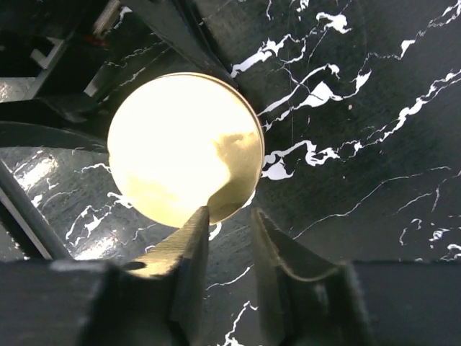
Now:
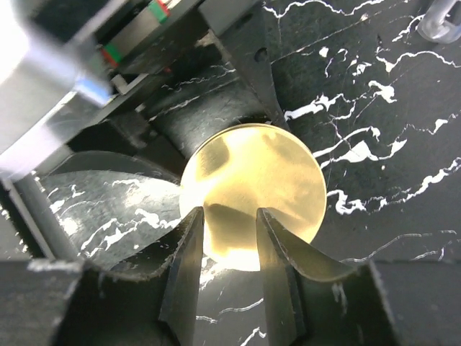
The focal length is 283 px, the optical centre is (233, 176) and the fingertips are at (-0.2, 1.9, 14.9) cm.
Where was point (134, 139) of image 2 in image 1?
[70, 115]
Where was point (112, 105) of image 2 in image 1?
[36, 83]
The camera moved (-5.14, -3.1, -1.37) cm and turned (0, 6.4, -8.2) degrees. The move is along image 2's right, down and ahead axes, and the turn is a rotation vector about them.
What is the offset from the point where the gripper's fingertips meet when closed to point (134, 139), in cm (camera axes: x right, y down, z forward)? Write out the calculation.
Same point in image 1: (70, 115)
Lens distortion: small
Corrected for the turn = (70, 115) rotated by (0, -6.4, 8.2) degrees = (36, 84)
Shift in x = 36 - 134 = -98 px
Pixels from centre = 36 - 233 = -197 px
Depth = (focal length · move right - pixels from centre · move ahead) / shift = (283 · (-5.14) - (-197) · (-1.37)) / (-98) = (-1454.62 - 269.89) / (-98) = -1724.51 / (-98) = 17.6 cm
Right of the camera = (x - centre x) · depth / focal length = (134 - 233) · 17.6 / 283 = -6.2 cm
Down from the camera = (y - centre y) · depth / focal length = (139 - 176) · 17.6 / 283 = -2.3 cm
From the fingertips = (right, down, depth) - fingertips = (-6.2, -2.3, 17.6) - (-0.2, 1.9, 14.9) = (-6.0, -4.2, 2.7) cm
Is that point where the fingertips would close? no
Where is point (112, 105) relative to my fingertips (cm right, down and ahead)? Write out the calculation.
Same point in image 1: (36, 83)
Lens distortion: small
Corrected for the turn = (36, 83) rotated by (0, -6.4, 8.2) degrees = (2, 43)
Shift in x = 2 - 112 = -110 px
Pixels from centre = 2 - 233 = -231 px
Depth = (focal length · move right - pixels from centre · move ahead) / shift = (283 · (-5.14) - (-231) · (-1.37)) / (-110) = (-1454.62 - 316.47) / (-110) = -1771.09 / (-110) = 16.1 cm
Right of the camera = (x - centre x) · depth / focal length = (112 - 233) · 16.1 / 283 = -6.9 cm
Down from the camera = (y - centre y) · depth / focal length = (105 - 176) · 16.1 / 283 = -4.0 cm
From the fingertips = (right, down, depth) - fingertips = (-6.9, -4.0, 16.1) - (-0.2, 1.9, 14.9) = (-6.7, -5.9, 1.2) cm
Is that point where the fingertips would close? no
